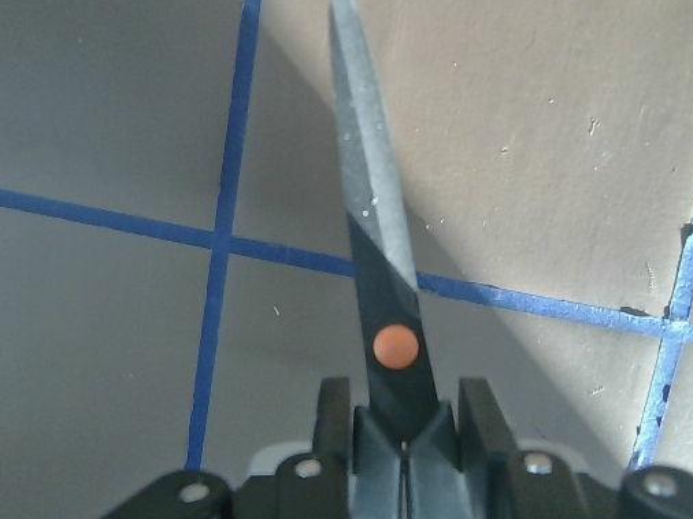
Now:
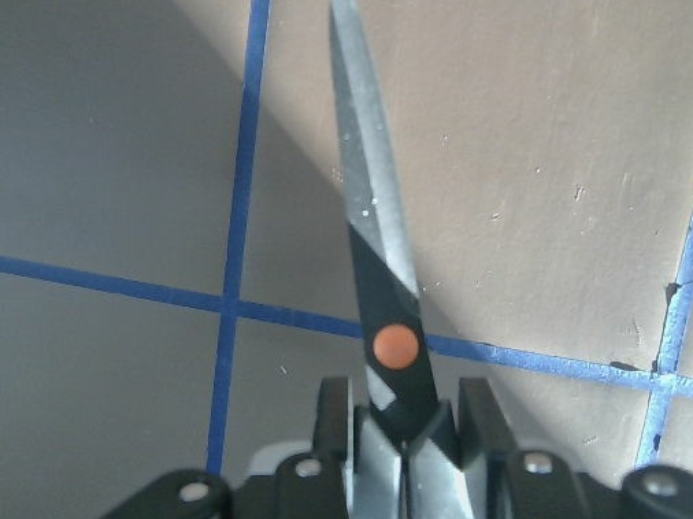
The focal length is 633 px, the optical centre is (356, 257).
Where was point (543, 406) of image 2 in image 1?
[548, 352]
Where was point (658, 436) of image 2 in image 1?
[667, 386]
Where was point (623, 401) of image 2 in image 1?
[632, 349]
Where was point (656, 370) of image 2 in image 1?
[668, 316]
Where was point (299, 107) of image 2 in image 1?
[300, 30]
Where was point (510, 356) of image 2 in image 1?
[515, 300]
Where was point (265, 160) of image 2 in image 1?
[262, 87]
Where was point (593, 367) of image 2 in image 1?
[602, 312]
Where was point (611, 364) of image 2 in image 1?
[621, 310]
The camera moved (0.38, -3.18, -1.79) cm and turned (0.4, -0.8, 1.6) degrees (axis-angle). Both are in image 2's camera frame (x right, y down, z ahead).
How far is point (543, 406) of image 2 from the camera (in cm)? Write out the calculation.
Same point in image 1: (548, 352)
Lens distortion: small
Without the rotation = (548, 352) rotated by (-0.4, 0.8, -1.6) degrees = (561, 351)
Disparity in y = 351 - 406 = -55 px
Pixels from centre = 351 - 257 = 94 px
Depth = (focal length * move down - pixels from centre * move ahead) / disparity = (633 * (-3.18) - 94 * (-1.79)) / (-55) = (-2012.94 - (-168.26)) / (-55) = -1844.68 / (-55) = 33.5 cm
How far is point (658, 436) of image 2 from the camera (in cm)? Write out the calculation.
Same point in image 1: (667, 386)
Lens distortion: small
Without the rotation = (667, 386) rotated by (-0.4, 0.8, -1.6) degrees = (682, 383)
Disparity in y = 383 - 436 = -53 px
Pixels from centre = 383 - 257 = 126 px
Depth = (focal length * move down - pixels from centre * move ahead) / disparity = (633 * (-3.18) - 126 * (-1.79)) / (-53) = (-2012.94 - (-225.54)) / (-53) = -1787.4 / (-53) = 33.7 cm
